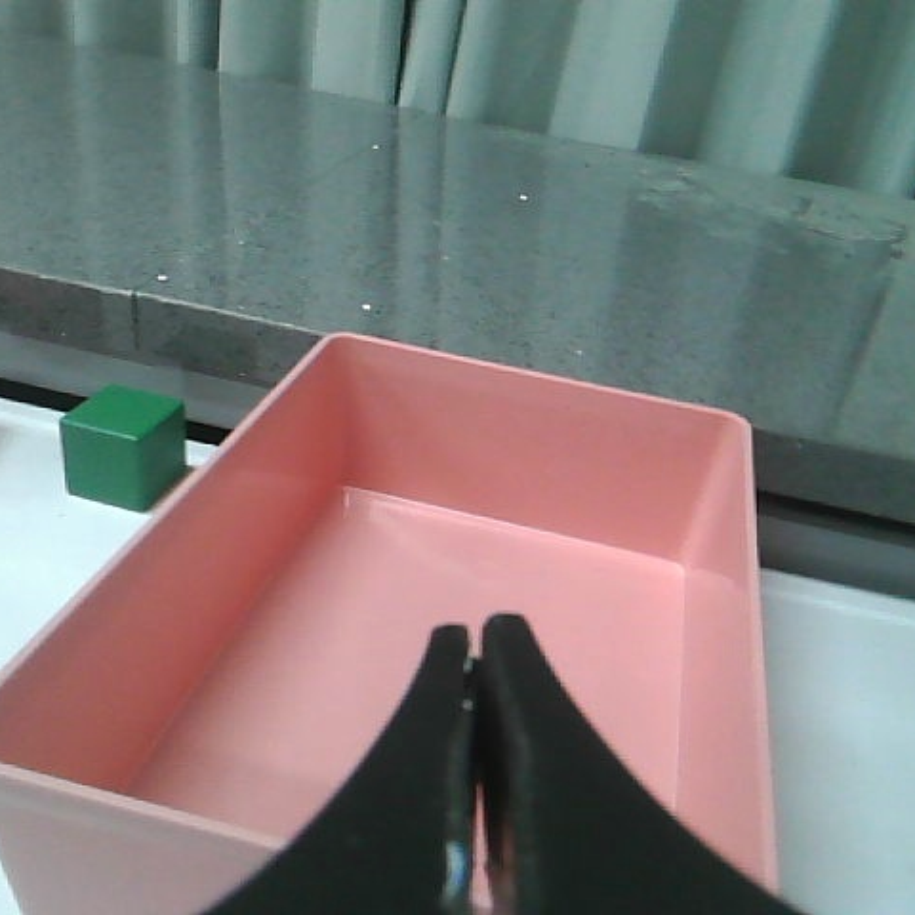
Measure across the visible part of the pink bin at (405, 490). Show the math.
Physical size ≈ 26.7 cm
Opposite edges: (39, 635), (757, 601)
Size in pixels = √((757 − 39)² + (635 − 601)²) = 719 px
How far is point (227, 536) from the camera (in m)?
0.420
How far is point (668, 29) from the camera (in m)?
0.890
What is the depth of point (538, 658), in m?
0.102
